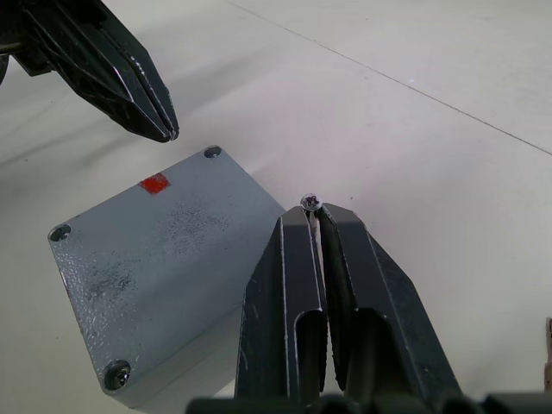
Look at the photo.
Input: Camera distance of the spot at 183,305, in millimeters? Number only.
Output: 103
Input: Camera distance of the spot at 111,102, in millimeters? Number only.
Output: 127
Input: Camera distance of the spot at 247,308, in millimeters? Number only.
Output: 65
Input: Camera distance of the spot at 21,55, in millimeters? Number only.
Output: 146
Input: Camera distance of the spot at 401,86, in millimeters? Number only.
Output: 268
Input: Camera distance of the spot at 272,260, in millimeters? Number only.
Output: 75
